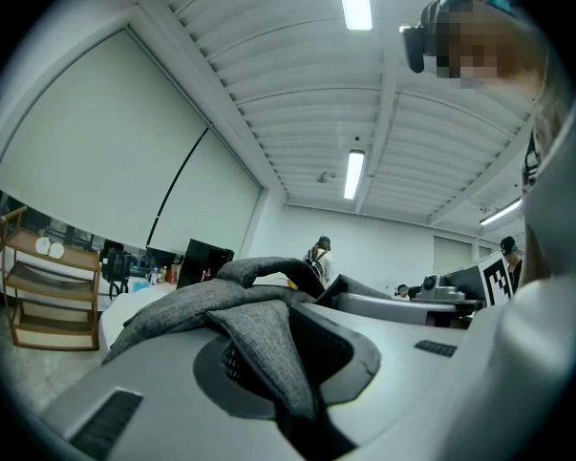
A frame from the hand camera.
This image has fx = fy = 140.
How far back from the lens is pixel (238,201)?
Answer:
253 cm.
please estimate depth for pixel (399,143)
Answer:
144 cm.
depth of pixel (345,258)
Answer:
324 cm.
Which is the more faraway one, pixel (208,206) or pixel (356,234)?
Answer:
Pixel (356,234).
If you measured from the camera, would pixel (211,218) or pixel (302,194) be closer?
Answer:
Pixel (211,218).
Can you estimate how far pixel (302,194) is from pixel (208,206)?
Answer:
238 cm.
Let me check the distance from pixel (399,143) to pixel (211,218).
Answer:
284 cm.
